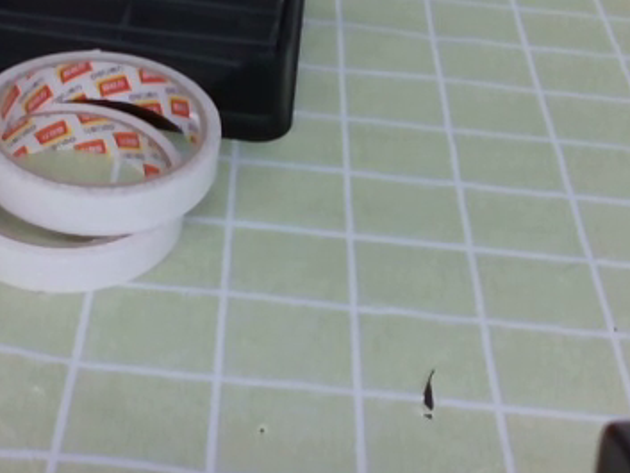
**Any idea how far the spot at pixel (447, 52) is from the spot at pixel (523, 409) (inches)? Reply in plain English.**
The direct distance between the spot at pixel (447, 52) and the spot at pixel (523, 409) works out to 9.1 inches.

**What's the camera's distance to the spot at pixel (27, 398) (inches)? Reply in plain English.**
The spot at pixel (27, 398) is at a depth of 14.1 inches.

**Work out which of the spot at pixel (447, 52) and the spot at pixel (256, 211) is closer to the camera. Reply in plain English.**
Comparing the spot at pixel (447, 52) and the spot at pixel (256, 211), the smaller distance from the camera belongs to the spot at pixel (256, 211).

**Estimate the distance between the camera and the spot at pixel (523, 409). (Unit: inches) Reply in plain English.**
The estimated depth of the spot at pixel (523, 409) from the camera is 15.7 inches.

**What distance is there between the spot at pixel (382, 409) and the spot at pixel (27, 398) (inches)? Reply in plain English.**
The spot at pixel (27, 398) lies at a distance from the spot at pixel (382, 409) of about 4.8 inches.

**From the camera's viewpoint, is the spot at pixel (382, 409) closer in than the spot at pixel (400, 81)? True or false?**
True

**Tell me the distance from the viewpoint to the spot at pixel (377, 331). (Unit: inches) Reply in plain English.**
Measured from the camera, the spot at pixel (377, 331) is 16.2 inches away.

